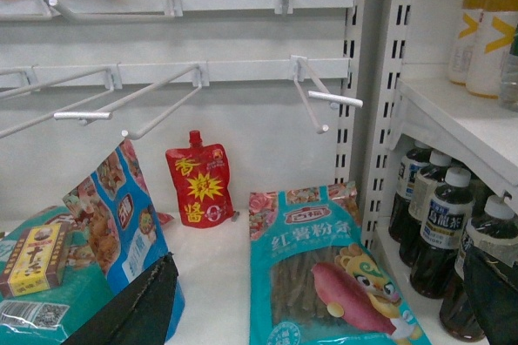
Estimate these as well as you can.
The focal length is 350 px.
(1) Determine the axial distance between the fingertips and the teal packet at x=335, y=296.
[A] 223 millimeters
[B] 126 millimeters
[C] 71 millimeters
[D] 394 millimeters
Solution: A
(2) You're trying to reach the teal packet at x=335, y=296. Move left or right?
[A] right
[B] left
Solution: A
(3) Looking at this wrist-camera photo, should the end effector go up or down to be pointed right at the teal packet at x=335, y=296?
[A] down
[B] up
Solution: A
